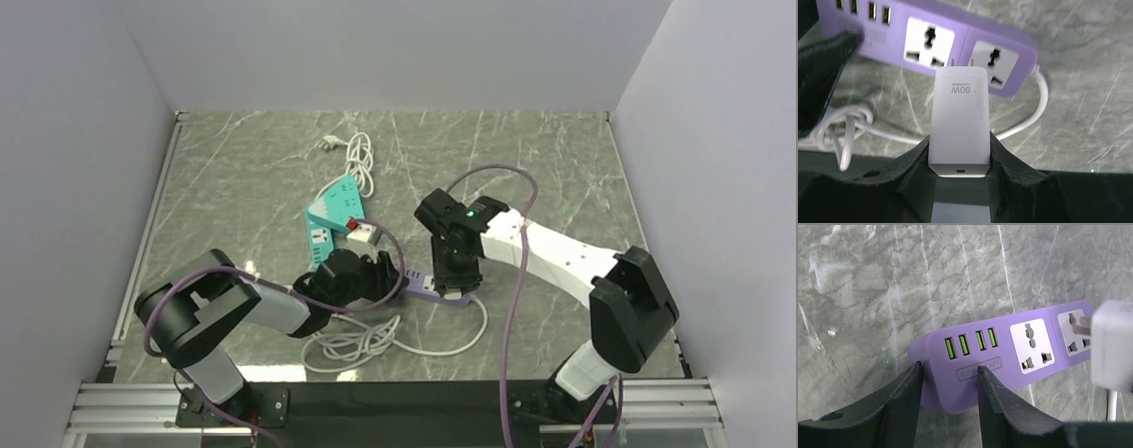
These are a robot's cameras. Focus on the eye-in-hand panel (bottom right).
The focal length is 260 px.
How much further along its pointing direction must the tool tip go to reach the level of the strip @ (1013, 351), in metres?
0.020

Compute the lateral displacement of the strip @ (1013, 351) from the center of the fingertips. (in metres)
right: 0.041

